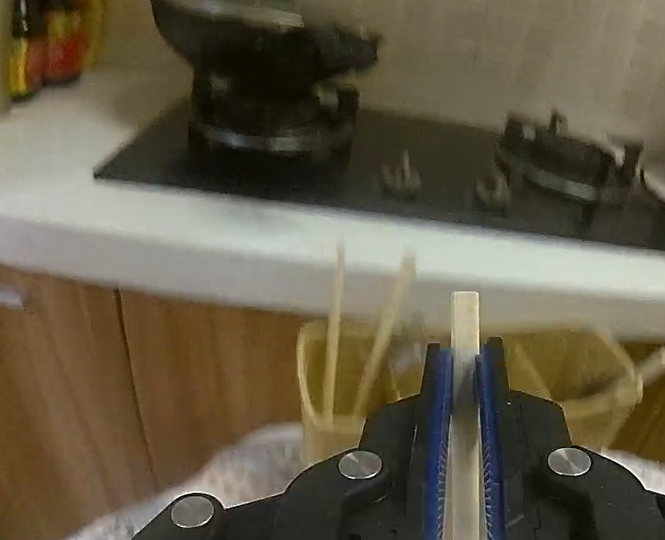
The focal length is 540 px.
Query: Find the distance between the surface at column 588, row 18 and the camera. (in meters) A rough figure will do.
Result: Looks like 0.83 meters.
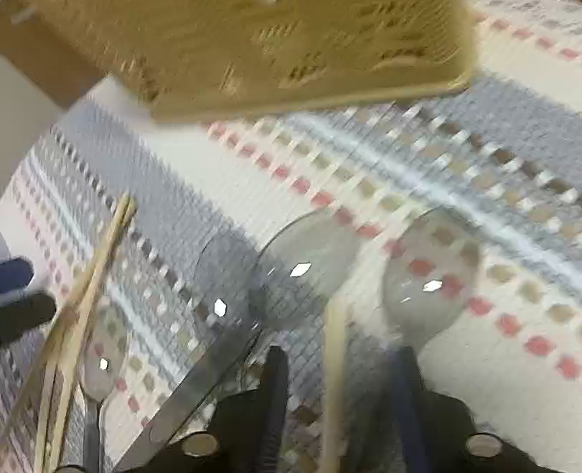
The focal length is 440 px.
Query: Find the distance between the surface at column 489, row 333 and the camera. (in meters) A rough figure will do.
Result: Looks like 0.14 meters.
